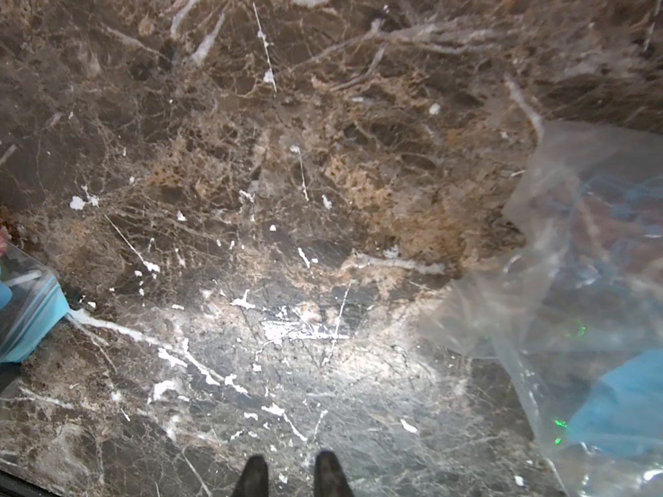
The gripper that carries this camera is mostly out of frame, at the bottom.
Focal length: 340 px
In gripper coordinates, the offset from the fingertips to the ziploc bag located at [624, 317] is 0.138 m to the right, 0.011 m up and 0.058 m forward.
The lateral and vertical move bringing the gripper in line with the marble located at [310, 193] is 0.008 m to the right and 0.049 m up.
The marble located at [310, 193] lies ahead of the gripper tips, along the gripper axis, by 0.099 m.
